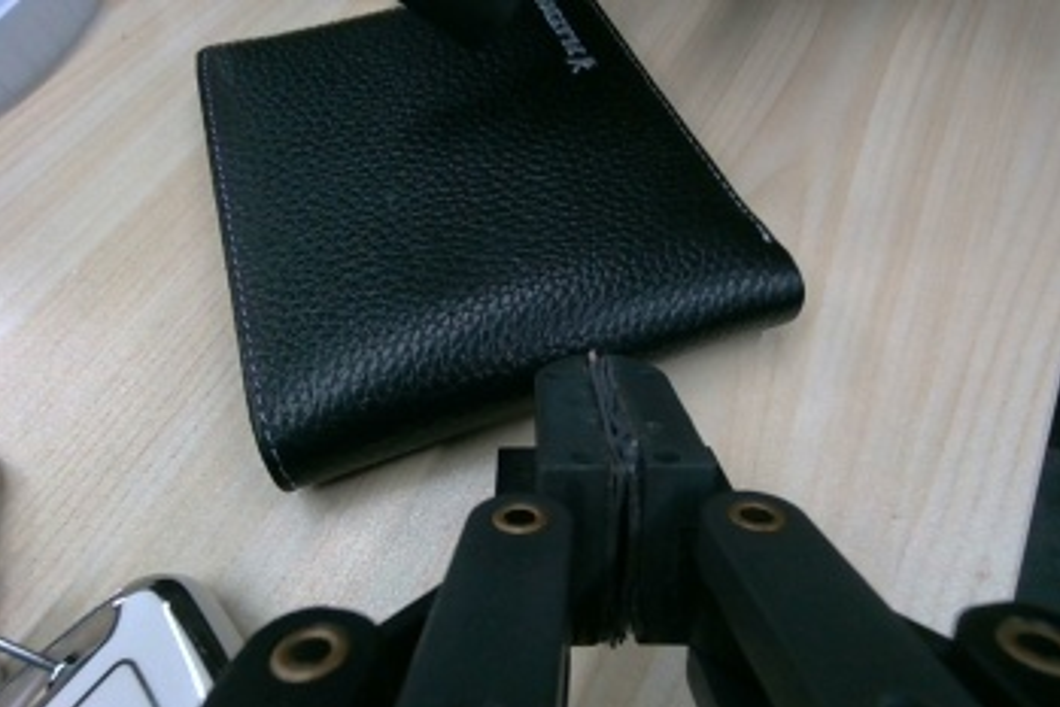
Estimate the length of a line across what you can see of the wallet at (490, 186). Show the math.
Actual size ≈ 9.4 cm
Edge pixels: (229, 278), (679, 120)
Apparent size = √((679 - 229)² + (278 - 120)²) = 477 px
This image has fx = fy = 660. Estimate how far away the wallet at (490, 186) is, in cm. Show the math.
Distance = focal length · actual size / apparent size = 660 · 9.4 / 477 = 13.0 cm
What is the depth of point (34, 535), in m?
0.11
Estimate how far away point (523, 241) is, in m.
0.12
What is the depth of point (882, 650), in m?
0.05
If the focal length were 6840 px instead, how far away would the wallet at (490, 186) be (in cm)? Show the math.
Distance = focal length · actual size / apparent size = 6840 · 9.4 / 477 = 134.8 cm
